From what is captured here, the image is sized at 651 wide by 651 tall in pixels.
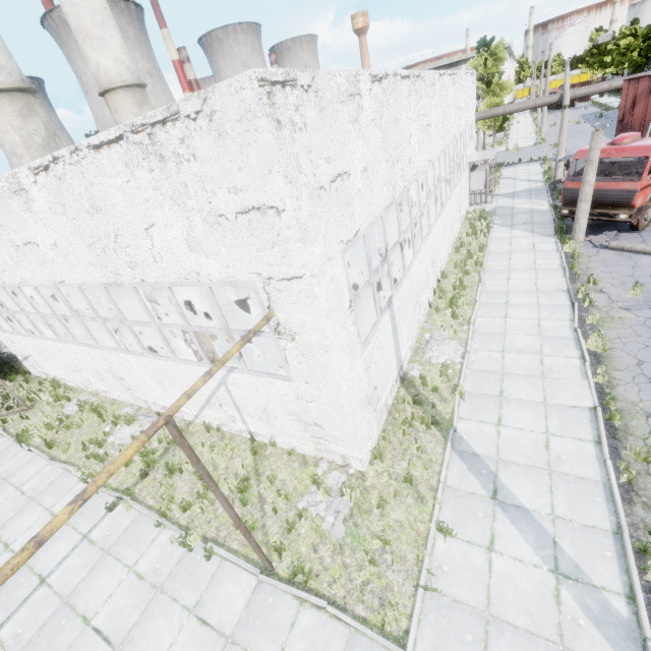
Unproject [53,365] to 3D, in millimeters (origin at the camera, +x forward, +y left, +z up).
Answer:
(14328, 11977, -1769)

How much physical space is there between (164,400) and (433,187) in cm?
1309

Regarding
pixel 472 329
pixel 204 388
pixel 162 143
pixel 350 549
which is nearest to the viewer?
pixel 162 143

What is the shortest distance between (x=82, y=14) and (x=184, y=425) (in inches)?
966

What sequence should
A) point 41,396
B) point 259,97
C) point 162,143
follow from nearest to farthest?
point 259,97, point 162,143, point 41,396

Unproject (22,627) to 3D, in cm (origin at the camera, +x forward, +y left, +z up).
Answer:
(680, 632, -630)

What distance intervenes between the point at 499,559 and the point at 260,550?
4407mm

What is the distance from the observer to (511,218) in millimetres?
19719

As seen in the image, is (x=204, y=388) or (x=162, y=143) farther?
(x=204, y=388)

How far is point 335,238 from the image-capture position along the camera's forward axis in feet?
19.5

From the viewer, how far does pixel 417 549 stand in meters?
6.03

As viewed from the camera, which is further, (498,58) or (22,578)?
(498,58)

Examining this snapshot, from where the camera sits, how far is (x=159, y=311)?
18.5 meters

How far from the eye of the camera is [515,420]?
26.9ft

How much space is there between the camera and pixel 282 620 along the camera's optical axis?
5.88m

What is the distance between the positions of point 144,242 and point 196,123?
2997mm

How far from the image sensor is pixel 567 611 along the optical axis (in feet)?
16.9

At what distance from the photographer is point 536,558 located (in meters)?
5.79

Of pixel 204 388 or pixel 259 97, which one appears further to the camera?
pixel 204 388

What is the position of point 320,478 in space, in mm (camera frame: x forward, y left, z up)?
(7449, 105, -3503)

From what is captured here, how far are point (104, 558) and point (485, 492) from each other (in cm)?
883

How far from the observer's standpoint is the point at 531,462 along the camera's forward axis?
723 cm

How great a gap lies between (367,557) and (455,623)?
1644mm
